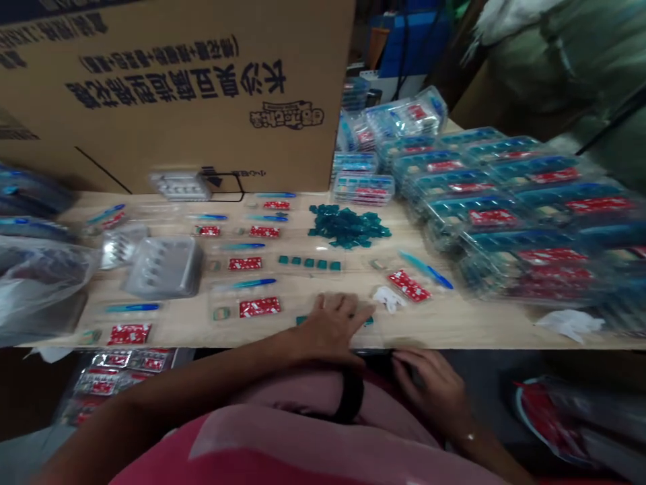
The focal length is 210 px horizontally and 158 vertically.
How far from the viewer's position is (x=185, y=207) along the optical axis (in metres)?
0.56

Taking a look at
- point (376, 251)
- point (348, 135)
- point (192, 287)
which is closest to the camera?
point (192, 287)

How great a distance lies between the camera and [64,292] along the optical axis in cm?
28.8

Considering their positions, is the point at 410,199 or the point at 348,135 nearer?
the point at 410,199

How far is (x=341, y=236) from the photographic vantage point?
0.52 meters

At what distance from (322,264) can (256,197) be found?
331 mm

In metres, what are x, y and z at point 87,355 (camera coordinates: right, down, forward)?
(-1.157, 0.752, 0.830)

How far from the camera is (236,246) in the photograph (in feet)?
1.55

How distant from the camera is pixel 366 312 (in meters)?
0.38

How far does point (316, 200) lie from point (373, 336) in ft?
1.46

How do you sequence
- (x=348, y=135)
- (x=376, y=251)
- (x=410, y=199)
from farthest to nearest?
(x=348, y=135), (x=410, y=199), (x=376, y=251)

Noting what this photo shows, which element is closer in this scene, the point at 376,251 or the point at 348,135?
the point at 376,251

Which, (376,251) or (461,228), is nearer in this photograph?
(461,228)

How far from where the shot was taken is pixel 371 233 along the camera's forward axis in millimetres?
527

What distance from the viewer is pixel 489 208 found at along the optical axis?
0.47 metres

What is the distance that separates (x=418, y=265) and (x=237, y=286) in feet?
1.21

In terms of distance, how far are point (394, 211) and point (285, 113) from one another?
39.0 cm

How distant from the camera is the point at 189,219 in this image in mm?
521

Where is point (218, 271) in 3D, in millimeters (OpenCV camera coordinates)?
(-226, 83, 427)

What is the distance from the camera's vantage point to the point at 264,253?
462 mm

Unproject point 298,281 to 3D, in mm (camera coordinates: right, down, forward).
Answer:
(-52, 106, 433)

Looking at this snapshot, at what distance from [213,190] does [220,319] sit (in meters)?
0.47

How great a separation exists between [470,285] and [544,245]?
0.431 feet
